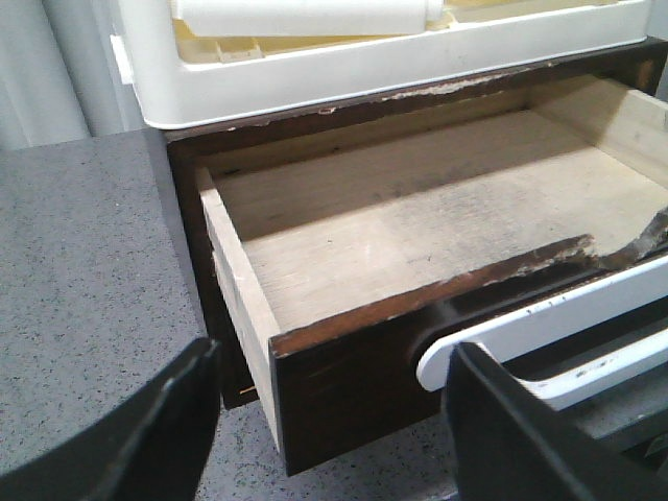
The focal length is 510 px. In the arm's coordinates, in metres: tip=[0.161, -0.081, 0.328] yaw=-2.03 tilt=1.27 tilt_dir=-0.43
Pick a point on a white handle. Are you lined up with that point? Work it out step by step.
White handle: at (520, 331)
Where the gripper would land, going straight down: below the image
Error right in the image ≈ 0.072 m
Error up in the image ≈ 0.067 m
Image right, in the arm's axes = (cos(yaw), sin(yaw)) = (cos(-2.03), sin(-2.03)) = (-0.443, -0.896)
Image up, in the arm's axes = (-sin(yaw), cos(yaw)) = (0.896, -0.443)
Move = error right × image right + error up × image up = 0.072 × (-0.443, -0.896) + 0.067 × (0.896, -0.443) = (0.028, -0.094) m
Goal = tip + move = (0.161, -0.081) + (0.028, -0.094) = (0.189, -0.175) m
Length of the move = √(0.028² + (-0.094)²) = 0.098 m
Lined up (within 0.02 m)? 0.098 ≥ 0.02, so no
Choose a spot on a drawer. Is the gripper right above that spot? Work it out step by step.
Drawer: at (367, 239)
Where the gripper would land, going straight down: below the image
Error right in the image ≈ 0.017 m
Error up in the image ≈ 0.171 m
Image right, in the arm's axes = (cos(yaw), sin(yaw)) = (cos(-2.03), sin(-2.03)) = (-0.443, -0.896)
Image up, in the arm's axes = (-sin(yaw), cos(yaw)) = (0.896, -0.443)
Move = error right × image right + error up × image up = 0.017 × (-0.443, -0.896) + 0.171 × (0.896, -0.443) = (0.146, -0.091) m
Goal = tip + move = (0.161, -0.081) + (0.146, -0.091) = (0.307, -0.172) m
Length of the move = √(0.146² + (-0.091)²) = 0.172 m
Lined up (within 0.02 m)? 0.172 ≥ 0.02, so no
